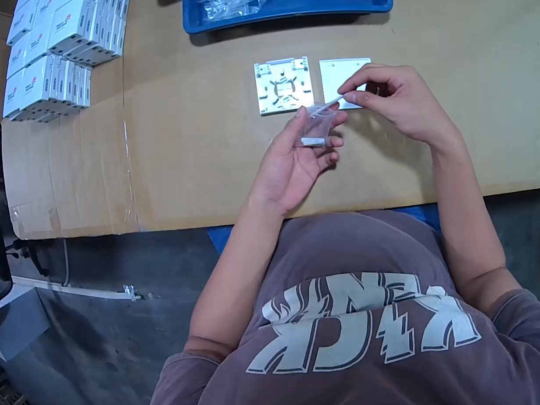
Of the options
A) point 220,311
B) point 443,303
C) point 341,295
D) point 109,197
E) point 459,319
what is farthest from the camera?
point 109,197

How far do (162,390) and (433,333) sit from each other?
309 millimetres

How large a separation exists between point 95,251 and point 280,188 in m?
1.530

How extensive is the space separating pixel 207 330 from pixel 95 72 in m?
0.557

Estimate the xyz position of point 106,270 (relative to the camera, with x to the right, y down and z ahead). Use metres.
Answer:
(-1.008, 0.410, 1.406)

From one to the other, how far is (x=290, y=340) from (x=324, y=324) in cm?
3.9

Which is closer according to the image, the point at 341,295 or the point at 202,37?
the point at 341,295

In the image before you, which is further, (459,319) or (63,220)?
(63,220)

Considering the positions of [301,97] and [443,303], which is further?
[301,97]

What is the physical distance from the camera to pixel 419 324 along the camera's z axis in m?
0.216

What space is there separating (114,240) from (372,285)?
1.488 metres

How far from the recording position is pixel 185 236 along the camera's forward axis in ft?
4.249

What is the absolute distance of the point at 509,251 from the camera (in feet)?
3.301

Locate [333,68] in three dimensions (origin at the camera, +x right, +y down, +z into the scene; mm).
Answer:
(100, -219, 393)

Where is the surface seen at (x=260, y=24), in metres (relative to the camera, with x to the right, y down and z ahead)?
(-0.022, -0.309, 0.397)

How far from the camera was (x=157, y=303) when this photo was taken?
1387 millimetres

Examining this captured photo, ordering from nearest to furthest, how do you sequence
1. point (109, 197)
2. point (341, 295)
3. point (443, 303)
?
point (443, 303) < point (341, 295) < point (109, 197)

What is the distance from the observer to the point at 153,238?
1.319 m

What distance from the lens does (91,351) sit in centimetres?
157.8

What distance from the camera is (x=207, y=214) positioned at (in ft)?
1.548

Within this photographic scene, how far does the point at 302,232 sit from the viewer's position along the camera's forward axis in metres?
0.398

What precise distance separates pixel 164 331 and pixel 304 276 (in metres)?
1.456

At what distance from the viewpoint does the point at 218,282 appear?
380 mm
